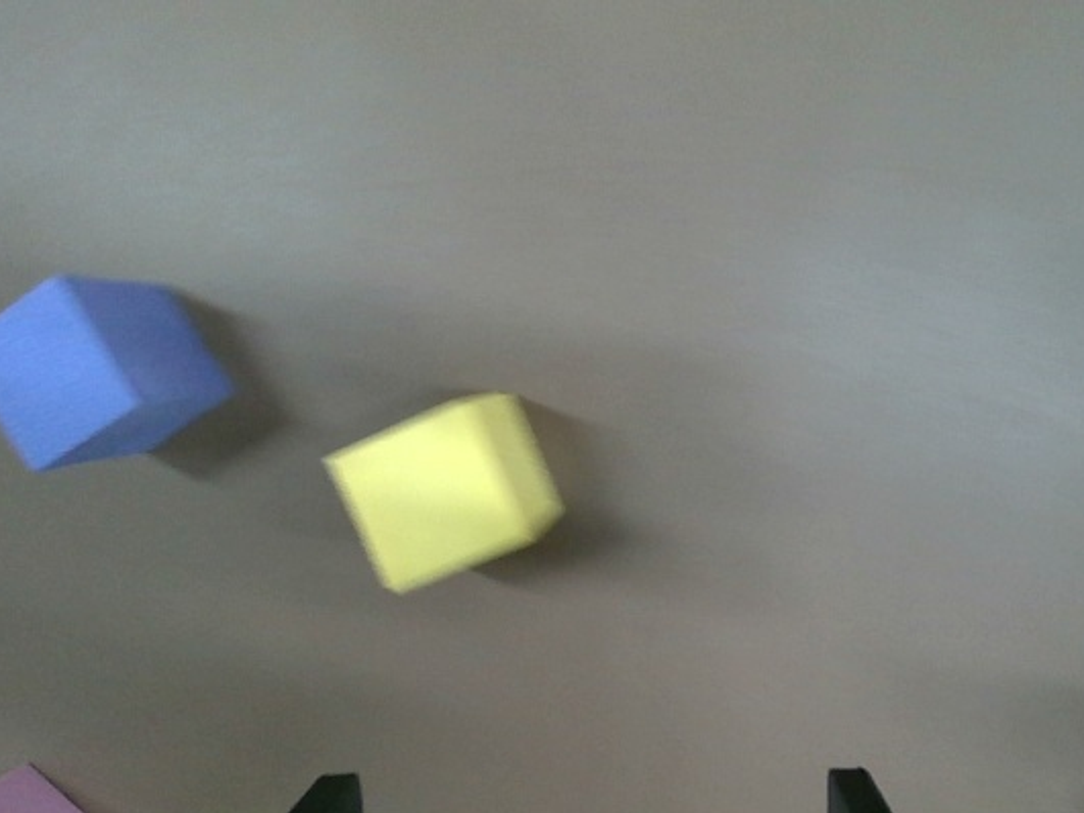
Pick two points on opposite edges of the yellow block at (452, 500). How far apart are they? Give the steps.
True size: about 6.2 cm
Opposite edges: (415, 417), (479, 560)
Size in the image = sqrt((479 - 415)^2 + (560 - 417)^2) = 157 px
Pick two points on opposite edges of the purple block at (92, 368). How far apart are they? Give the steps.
True size: about 8.5 cm
Opposite edges: (39, 286), (146, 450)
Size in the image = sqrt((146 - 39)^2 + (450 - 286)^2) = 196 px
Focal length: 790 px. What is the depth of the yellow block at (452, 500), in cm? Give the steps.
Distance from the camera = focal length * true size / size in the image = 790 * 6.2 / 157 = 31.2 cm
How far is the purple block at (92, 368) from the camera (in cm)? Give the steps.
Distance from the camera = focal length * true size / size in the image = 790 * 8.5 / 196 = 34.3 cm
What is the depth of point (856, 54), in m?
0.323
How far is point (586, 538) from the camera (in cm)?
37.3
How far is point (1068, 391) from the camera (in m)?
0.340
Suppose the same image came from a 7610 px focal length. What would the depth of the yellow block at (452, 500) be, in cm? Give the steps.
Distance from the camera = focal length * true size / size in the image = 7610 * 6.2 / 157 = 300.5 cm
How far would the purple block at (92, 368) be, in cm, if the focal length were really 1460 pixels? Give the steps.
Distance from the camera = focal length * true size / size in the image = 1460 * 8.5 / 196 = 63.3 cm
